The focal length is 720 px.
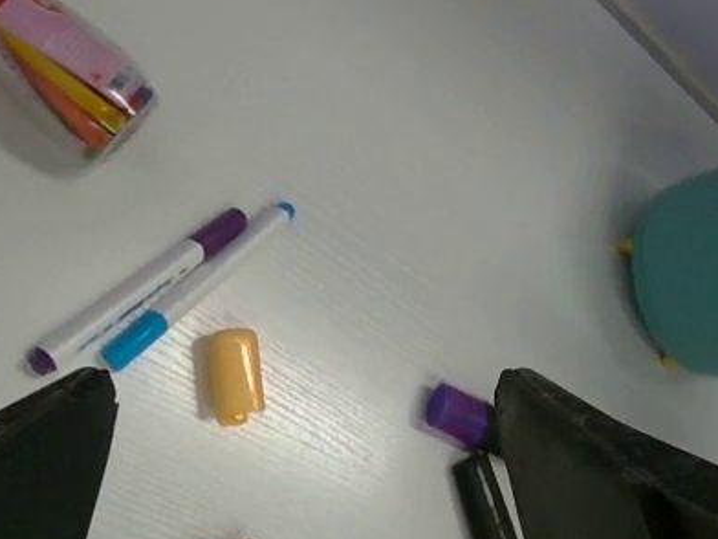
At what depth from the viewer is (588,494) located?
0.323 ft

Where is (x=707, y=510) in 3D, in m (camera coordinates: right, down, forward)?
(0.036, 0.025, 0.074)

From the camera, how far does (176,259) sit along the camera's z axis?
0.324 meters

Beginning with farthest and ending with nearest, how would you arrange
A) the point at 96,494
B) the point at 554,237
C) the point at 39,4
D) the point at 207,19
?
1. the point at 554,237
2. the point at 207,19
3. the point at 39,4
4. the point at 96,494

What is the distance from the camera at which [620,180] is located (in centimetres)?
53.4

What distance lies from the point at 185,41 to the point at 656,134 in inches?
15.05

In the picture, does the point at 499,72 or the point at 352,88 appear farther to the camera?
the point at 499,72

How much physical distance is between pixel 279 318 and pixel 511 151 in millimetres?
209

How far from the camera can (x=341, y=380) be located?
369 mm

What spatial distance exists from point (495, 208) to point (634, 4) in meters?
0.280

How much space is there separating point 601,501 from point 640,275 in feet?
1.404

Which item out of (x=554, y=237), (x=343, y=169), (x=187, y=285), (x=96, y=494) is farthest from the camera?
(x=554, y=237)

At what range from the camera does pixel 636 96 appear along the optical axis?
22.37 inches

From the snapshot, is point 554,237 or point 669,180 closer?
point 554,237

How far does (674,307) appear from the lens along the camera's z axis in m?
0.473

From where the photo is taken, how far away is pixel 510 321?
44.2cm

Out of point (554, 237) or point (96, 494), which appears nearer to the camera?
point (96, 494)

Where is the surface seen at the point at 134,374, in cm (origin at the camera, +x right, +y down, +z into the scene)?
(-9.9, 4.7, 31.2)

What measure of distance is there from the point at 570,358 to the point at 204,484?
257 millimetres

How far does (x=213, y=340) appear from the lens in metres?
0.325

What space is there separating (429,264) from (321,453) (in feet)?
0.421

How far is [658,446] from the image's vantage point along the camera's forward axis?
99 millimetres

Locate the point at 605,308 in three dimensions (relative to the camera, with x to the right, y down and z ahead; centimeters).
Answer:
(16.8, 2.7, 49.4)
